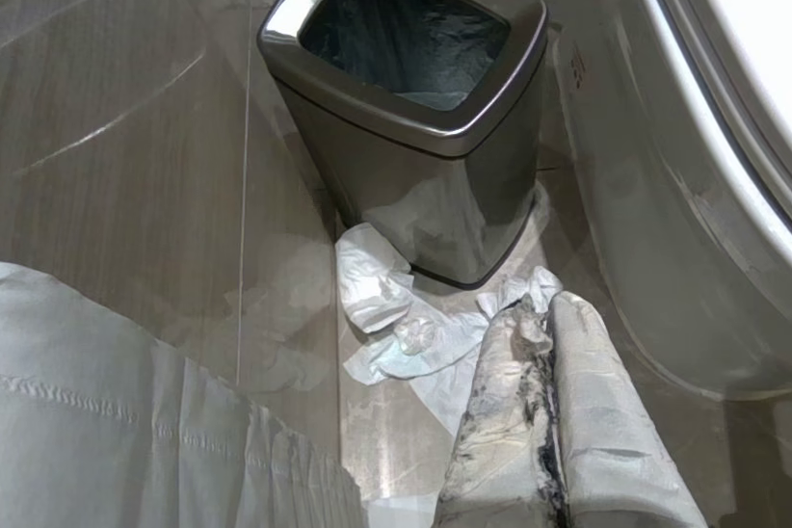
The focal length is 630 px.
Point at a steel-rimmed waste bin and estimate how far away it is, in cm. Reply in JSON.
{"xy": [409, 71], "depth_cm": 64.2}
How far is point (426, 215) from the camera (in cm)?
62.5
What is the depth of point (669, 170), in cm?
41.4
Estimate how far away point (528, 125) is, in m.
0.59
